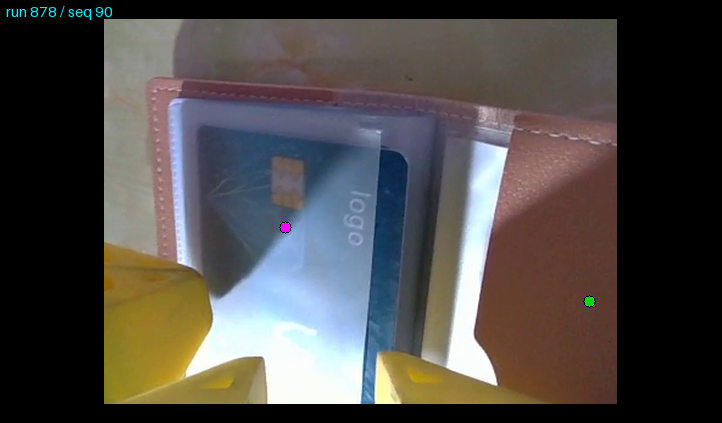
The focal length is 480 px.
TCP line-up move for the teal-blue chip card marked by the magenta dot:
left: 0.8 centimeters / up: 1.9 centimeters
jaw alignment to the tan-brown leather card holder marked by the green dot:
right: 4.7 centimeters / up: 2.0 centimeters
